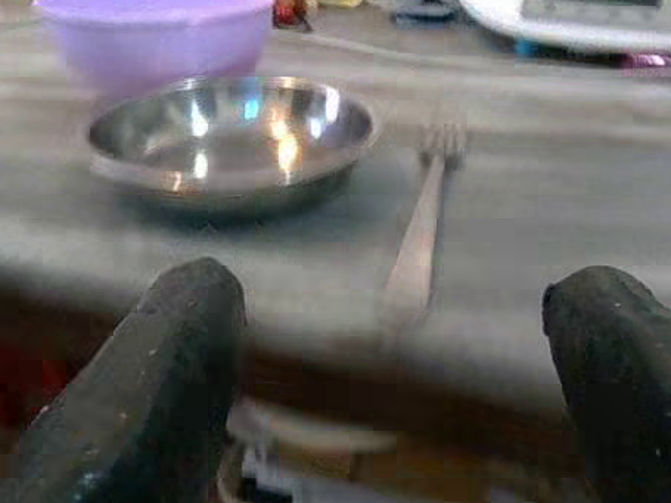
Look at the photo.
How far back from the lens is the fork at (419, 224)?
Approximately 24.5 cm

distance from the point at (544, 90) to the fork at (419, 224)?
Approximately 23.4 cm

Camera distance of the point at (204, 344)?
Approximately 7.9 cm

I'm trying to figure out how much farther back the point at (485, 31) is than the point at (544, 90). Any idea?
Approximately 13.9 cm

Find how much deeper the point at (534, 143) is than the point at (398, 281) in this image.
Approximately 12.3 cm

